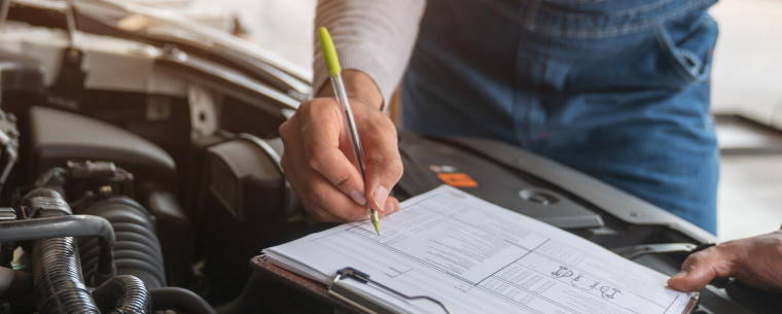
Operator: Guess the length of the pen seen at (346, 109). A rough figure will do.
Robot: about 6 inches
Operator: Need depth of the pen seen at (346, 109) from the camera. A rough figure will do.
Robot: about 29 inches
